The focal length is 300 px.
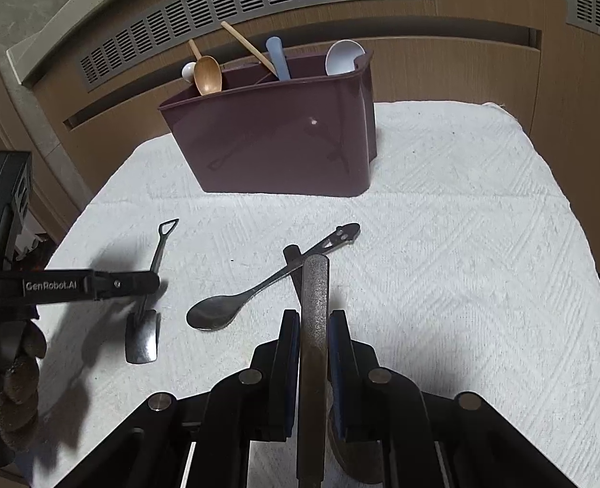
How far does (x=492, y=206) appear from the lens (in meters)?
0.196

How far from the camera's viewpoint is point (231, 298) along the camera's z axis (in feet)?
0.656

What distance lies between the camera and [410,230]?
203mm

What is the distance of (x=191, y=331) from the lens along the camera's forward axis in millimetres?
190

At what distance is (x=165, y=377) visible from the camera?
6.65 inches

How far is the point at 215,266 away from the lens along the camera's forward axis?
0.739ft

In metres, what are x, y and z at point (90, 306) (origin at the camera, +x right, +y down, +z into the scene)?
(-0.204, 0.060, 0.229)

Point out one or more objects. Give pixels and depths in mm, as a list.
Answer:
- dull metal spoon (315, 281): 122 mm

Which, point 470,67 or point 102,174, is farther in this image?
point 102,174

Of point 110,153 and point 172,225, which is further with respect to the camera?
point 110,153

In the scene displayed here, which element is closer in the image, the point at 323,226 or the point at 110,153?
the point at 323,226

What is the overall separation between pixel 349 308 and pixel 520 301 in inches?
4.38

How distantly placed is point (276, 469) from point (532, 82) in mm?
485

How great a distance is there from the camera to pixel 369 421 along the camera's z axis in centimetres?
6.7

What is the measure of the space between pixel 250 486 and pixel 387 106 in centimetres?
40.0

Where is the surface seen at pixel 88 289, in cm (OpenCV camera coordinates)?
(-14.2, 3.0, 15.9)

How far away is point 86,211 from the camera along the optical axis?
0.361 m

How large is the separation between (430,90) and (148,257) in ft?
1.262
